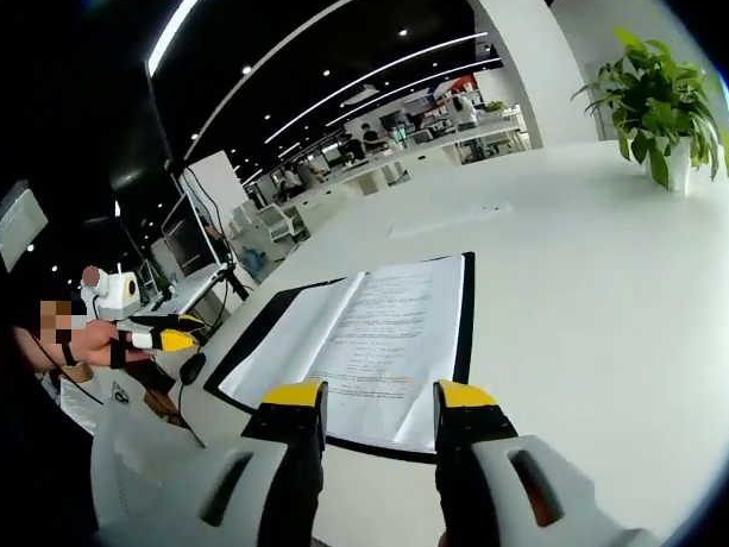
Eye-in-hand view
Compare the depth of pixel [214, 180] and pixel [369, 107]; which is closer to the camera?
pixel [214, 180]
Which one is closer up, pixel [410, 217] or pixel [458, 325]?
pixel [458, 325]
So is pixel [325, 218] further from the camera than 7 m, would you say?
no
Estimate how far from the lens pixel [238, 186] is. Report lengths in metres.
4.32 m
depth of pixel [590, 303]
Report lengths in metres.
0.19 m
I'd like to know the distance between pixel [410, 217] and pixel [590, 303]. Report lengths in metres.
0.52 m
